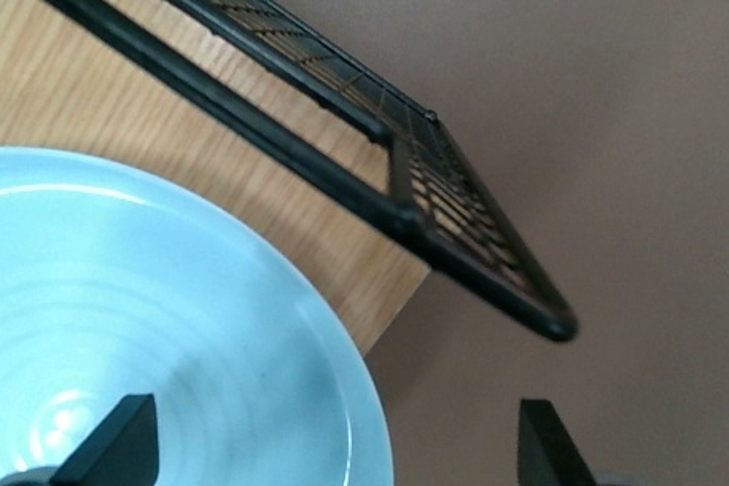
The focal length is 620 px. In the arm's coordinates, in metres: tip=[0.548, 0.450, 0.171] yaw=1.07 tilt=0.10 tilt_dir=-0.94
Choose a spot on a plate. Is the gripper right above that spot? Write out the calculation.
Plate: pixel (50, 284)
Where the gripper would land: (346, 399)
Error right in the picture ≈ -0.081 m
Error up in the picture ≈ 0.033 m
Picture right, in the arm's axes = (cos(yaw), sin(yaw)) = (cos(1.07), sin(1.07)) = (0.480, 0.877)
Picture up, in the arm's axes = (-sin(yaw), cos(yaw)) = (-0.877, 0.480)
Move = error right · picture right + error up · picture up = -0.081 · (0.480, 0.877) + 0.033 · (-0.877, 0.480) = (-0.068, -0.055) m
Target = tip + move = (0.548, 0.450) + (-0.068, -0.055) = (0.480, 0.395) m
Length of the move = √((-0.068)² + (-0.055)²) = 0.087 m
Lined up (within 0.02 m)? 0.087 ≥ 0.02, so no
